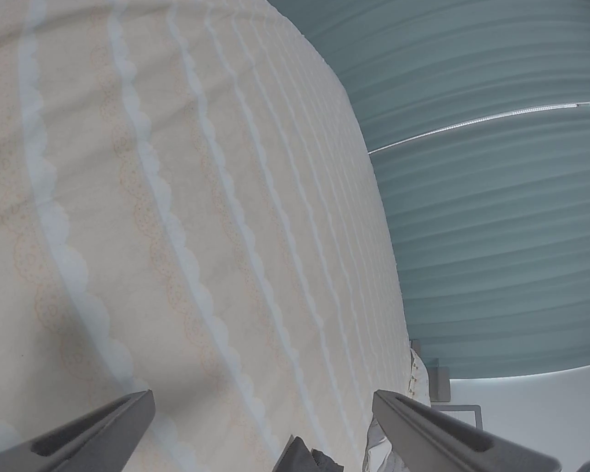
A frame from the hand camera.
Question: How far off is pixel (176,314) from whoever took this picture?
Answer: It's about 5.6 inches away.

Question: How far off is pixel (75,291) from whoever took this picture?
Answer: It's about 3.6 inches away.

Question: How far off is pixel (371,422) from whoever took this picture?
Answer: It's about 18.1 inches away.

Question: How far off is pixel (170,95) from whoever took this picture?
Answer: It's about 7.2 inches away.

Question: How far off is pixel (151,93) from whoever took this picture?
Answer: It's about 6.5 inches away.

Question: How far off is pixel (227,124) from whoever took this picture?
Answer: It's about 9.6 inches away.

